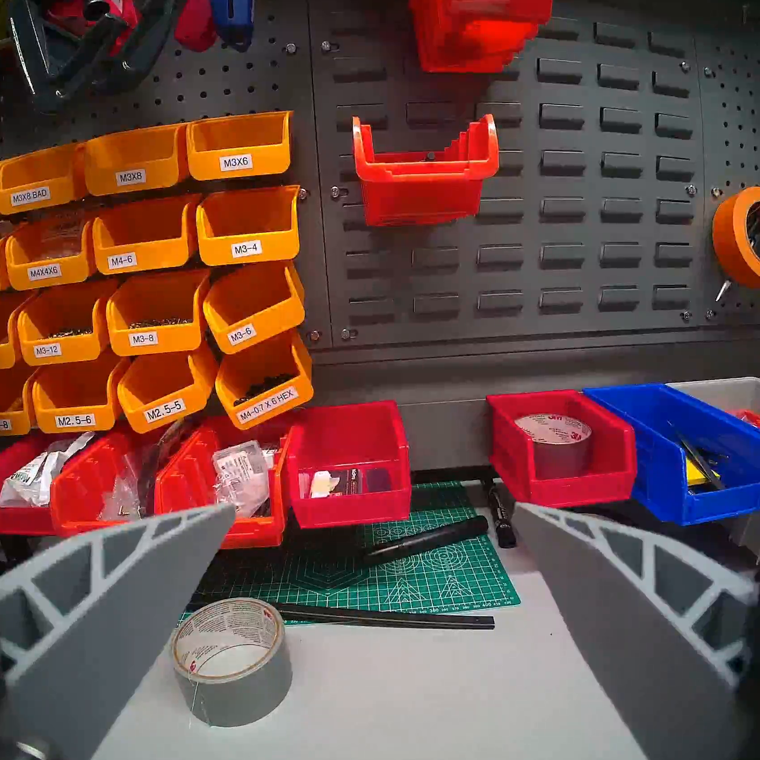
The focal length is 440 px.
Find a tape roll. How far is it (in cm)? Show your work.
Location: (230, 649)
Edges: (176, 673), (287, 651)
Span in the image = sqrt((287 - 176)^2 + (673 - 651)^2) = 113 px
Actual span: about 8.1 cm
Depth = focal length * actual span / span in the image = 440 * 8.1 / 113 = 31.5 cm
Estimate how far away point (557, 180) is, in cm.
45.6
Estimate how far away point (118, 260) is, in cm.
38.3
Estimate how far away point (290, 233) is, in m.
0.386
